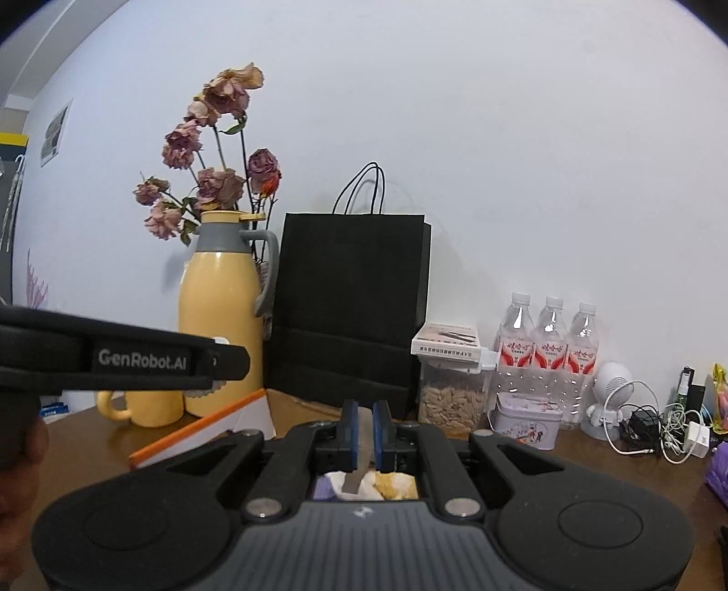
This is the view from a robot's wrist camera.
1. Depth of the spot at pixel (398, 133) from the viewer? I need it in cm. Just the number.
58.0
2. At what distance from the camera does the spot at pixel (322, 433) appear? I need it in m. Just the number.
0.098
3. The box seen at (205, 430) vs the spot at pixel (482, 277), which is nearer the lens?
box seen at (205, 430)
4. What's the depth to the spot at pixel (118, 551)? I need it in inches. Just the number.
1.3
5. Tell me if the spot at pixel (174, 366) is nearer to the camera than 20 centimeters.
Yep.
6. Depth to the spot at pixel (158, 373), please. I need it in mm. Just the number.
107
